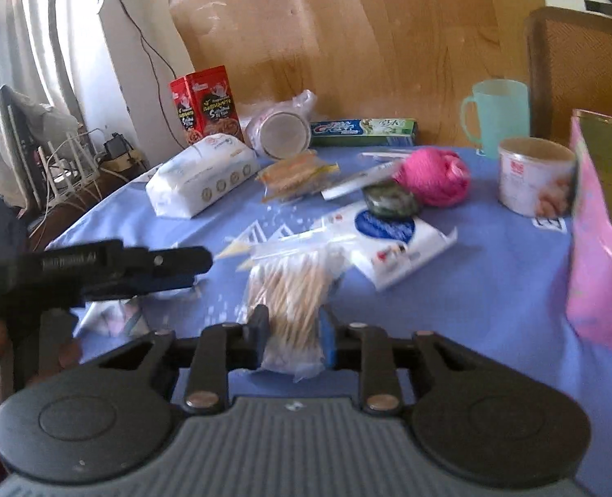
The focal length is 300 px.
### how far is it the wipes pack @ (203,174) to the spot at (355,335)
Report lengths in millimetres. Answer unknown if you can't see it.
The distance is about 332 mm.

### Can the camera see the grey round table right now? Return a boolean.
False

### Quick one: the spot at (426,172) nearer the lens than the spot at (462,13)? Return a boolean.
True

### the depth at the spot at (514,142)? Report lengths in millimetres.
235 mm from the camera.

